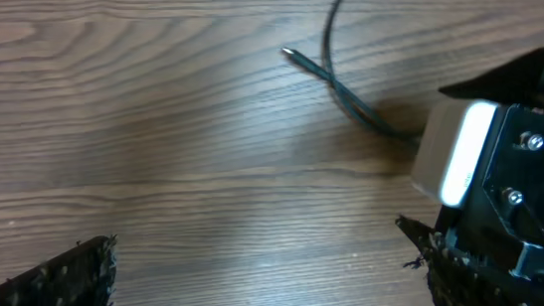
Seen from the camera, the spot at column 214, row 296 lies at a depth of 10.8 inches.
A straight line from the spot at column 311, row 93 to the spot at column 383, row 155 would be 3.2 inches long.
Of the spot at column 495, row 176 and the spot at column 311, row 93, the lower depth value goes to the spot at column 495, row 176.
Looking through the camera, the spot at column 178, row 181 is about 10.2 inches away.
